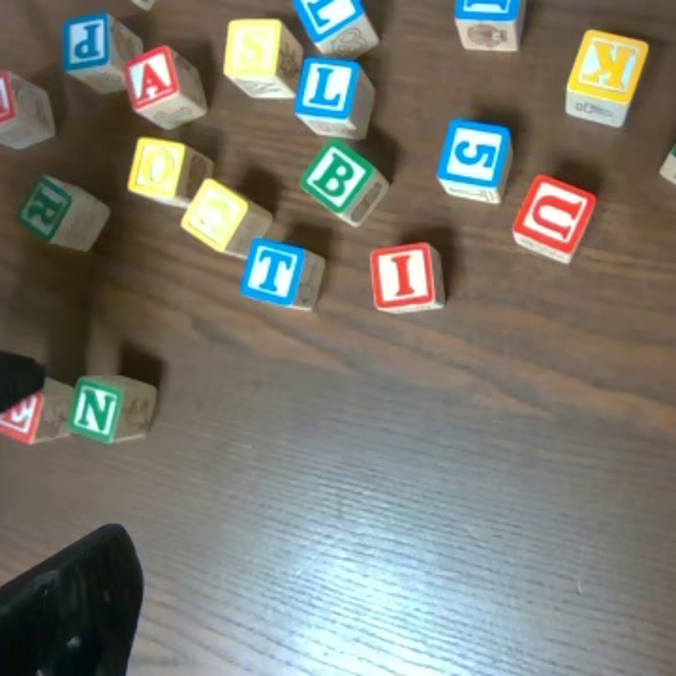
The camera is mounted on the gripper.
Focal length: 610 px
Input: Suppose I rotate this shot 90° clockwise to make it portrait. Will the blue cube near column 476, row 158 sit higher or lower in the frame than the yellow block near column 609, row 64?
Output: higher
Input: A gripper sweeps horizontally across the image from the left edge to the right edge. Which does it pass first, the blue cube near column 476, row 158 or the yellow block near column 609, row 64?
Output: the blue cube
Input: To close the horizontal gap between the red-faced cube near column 558, row 205 and the gripper by moving only the gripper, should it be shifted left or right?
Output: right
